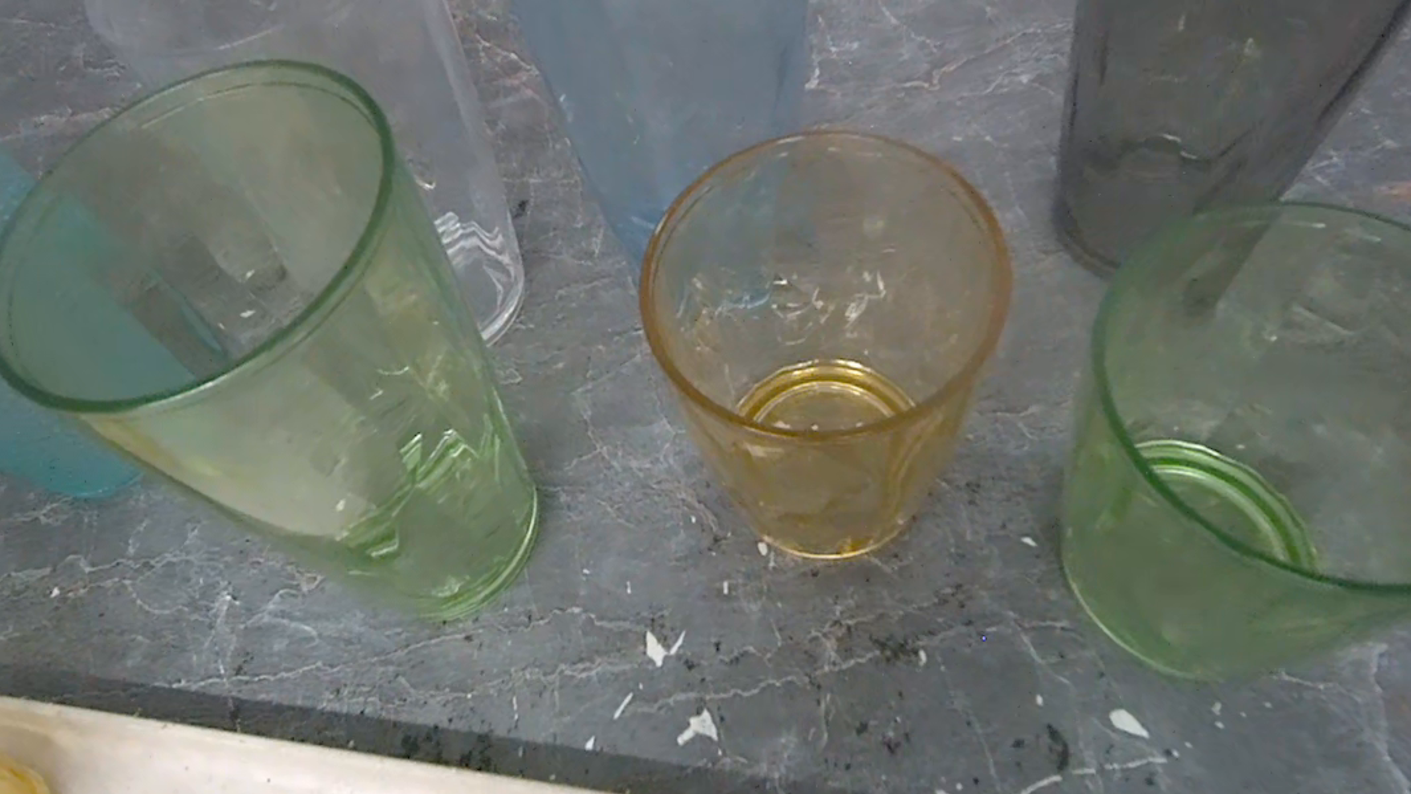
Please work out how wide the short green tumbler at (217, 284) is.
roughly 7.1 cm
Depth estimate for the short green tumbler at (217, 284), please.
roughly 21.2 cm
